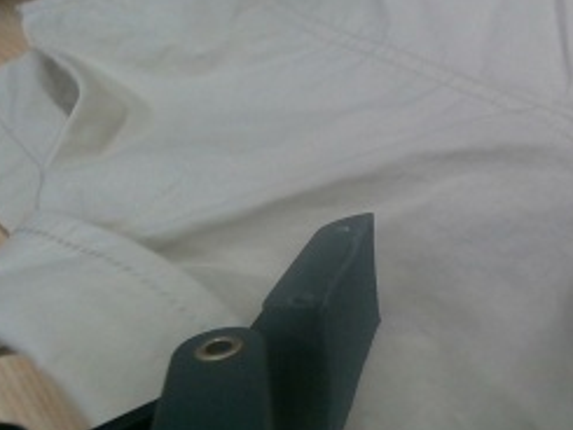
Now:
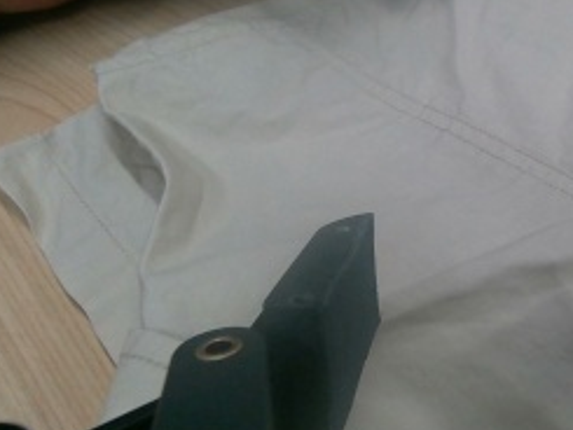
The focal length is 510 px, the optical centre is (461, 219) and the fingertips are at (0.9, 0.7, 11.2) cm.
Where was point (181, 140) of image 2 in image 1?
[109, 73]
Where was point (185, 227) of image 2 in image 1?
[100, 141]
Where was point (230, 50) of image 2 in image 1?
out of view
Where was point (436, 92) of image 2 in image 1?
[365, 22]
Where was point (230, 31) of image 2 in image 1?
out of view
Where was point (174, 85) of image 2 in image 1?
[101, 22]
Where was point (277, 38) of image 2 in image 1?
out of view
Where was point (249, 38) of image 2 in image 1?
out of view
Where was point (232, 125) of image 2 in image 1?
[161, 58]
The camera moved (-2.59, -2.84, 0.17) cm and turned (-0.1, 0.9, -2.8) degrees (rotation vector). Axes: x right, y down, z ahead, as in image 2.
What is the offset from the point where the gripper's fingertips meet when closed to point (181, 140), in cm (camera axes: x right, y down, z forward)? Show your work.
Same point in image 1: (109, 73)
Lens distortion: small
Corrected for the turn = (109, 73) rotated by (0.1, -0.9, 2.8) degrees = (105, 53)
Shift in y = 53 - 140 = -87 px
Pixels from centre = 53 - 219 = -166 px
Depth = (focal length × move down - pixels from centre × move ahead) / shift = (510 × (-2.84) - (-166) × 0.17) / (-87) = (-1448.4 - (-28.22)) / (-87) = -1420.18 / (-87) = 16.3 cm
Right of the camera = (x - centre x) × depth / focal length = (181 - 461) × 16.3 / 510 = -8.9 cm
Down from the camera = (y - centre y) × depth / focal length = (140 - 219) × 16.3 / 510 = -2.5 cm
Offset = (right, down, depth) - fingertips = (-8.9, -2.5, 16.3) - (0.9, 0.7, 11.2) = (-9.8, -3.2, 5.1) cm
Is that point where the fingertips would close? no
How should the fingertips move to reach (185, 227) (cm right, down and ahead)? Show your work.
Same point in image 1: (100, 141)
Lens distortion: small
Corrected for the turn = (100, 141) rotated by (0.1, -0.9, 2.8) degrees = (92, 121)
Shift in y = 121 - 227 = -106 px
Pixels from centre = 121 - 219 = -98 px
Depth = (focal length × move down - pixels from centre × move ahead) / shift = (510 × (-2.84) - (-98) × 0.17) / (-106) = (-1448.4 - (-16.66)) / (-106) = -1431.74 / (-106) = 13.5 cm
Right of the camera = (x - centre x) × depth / focal length = (185 - 461) × 13.5 / 510 = -7.3 cm
Down from the camera = (y - centre y) × depth / focal length = (227 - 219) × 13.5 / 510 = 0.2 cm
Offset = (right, down, depth) - fingertips = (-7.3, 0.2, 13.5) - (0.9, 0.7, 11.2) = (-8.2, -0.5, 2.3) cm
Is that point where the fingertips would close? no
